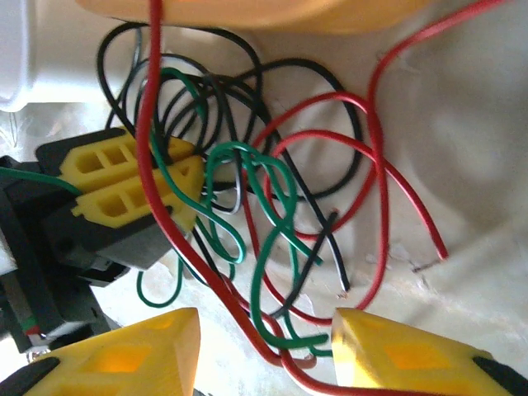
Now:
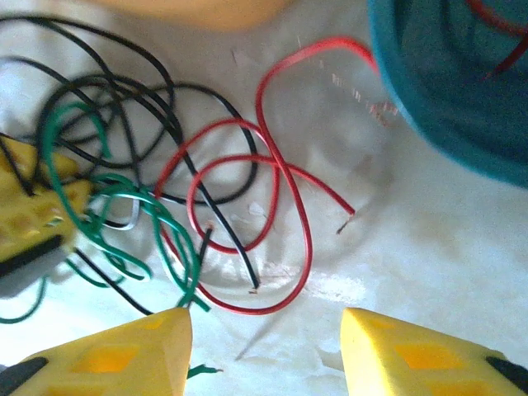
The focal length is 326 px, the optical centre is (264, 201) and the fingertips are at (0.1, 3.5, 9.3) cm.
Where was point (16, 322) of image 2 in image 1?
[160, 307]
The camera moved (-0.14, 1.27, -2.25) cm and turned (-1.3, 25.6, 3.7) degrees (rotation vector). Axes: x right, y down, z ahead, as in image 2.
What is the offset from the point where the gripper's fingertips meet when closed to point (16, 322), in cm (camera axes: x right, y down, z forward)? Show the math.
Same point in image 1: (160, 307)
Lens distortion: too large to triangulate
Depth ≈ 20.8 cm
Right of the camera ≈ -16.1 cm
Down from the camera ≈ 7.8 cm
Offset = (right, down, depth) − fingertips = (-16.1, 7.8, 20.8) − (0.1, 3.5, 9.3) = (-16.2, 4.3, 11.5) cm
If I closed now, would that point be between the fingertips? no
